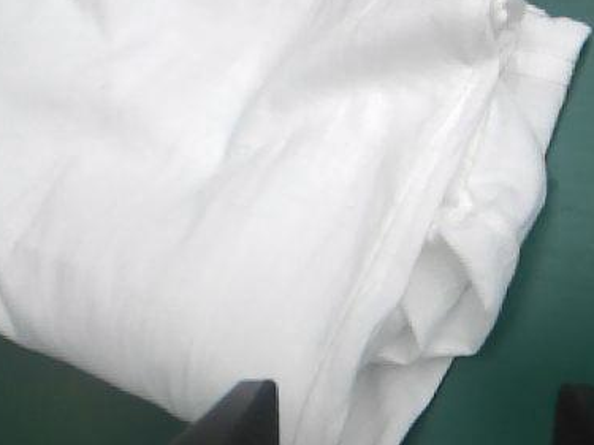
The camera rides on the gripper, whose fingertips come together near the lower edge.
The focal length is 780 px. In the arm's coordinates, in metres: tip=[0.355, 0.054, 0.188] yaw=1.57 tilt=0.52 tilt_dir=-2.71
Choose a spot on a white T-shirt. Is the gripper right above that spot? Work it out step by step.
White T-shirt: at (224, 143)
Going straight down, the gripper lands at: (495, 382)
Gap right in the image ≈ -0.085 m
Gap up in the image ≈ 0.072 m
Image right, in the arm's axes = (cos(yaw), sin(yaw)) = (cos(1.57), sin(1.57)) = (0.001, 1.000)
Image up, in the arm's axes = (-sin(yaw), cos(yaw)) = (-1.000, 0.001)
Move = gap right × image right + gap up × image up = -0.085 × (0.001, 1.000) + 0.072 × (-1.000, 0.001) = (-0.072, -0.085) m
New position = tip + move = (0.355, 0.054) + (-0.072, -0.085) = (0.283, -0.031) m
Length of the move = √((-0.072)² + (-0.085)²) = 0.111 m
Lined up (within 0.02 m)? 0.111 ≥ 0.02, so no
